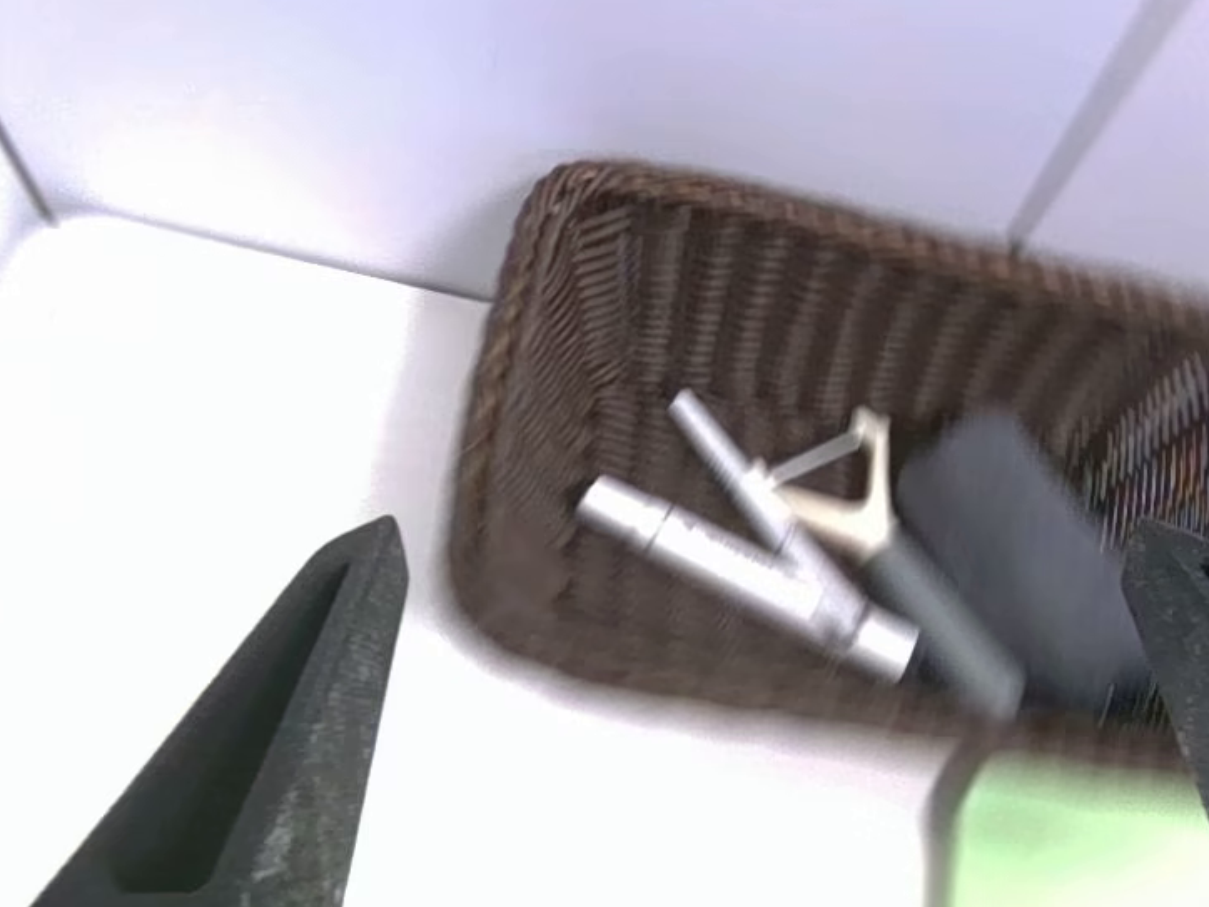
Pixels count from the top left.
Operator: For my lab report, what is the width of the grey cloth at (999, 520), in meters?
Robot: It's about 0.064 m across.
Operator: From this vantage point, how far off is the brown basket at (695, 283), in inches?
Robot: Roughly 17.6 in.
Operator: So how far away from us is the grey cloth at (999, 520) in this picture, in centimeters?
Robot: About 46.1 cm.
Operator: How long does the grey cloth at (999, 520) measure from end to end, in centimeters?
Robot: around 13.6 cm
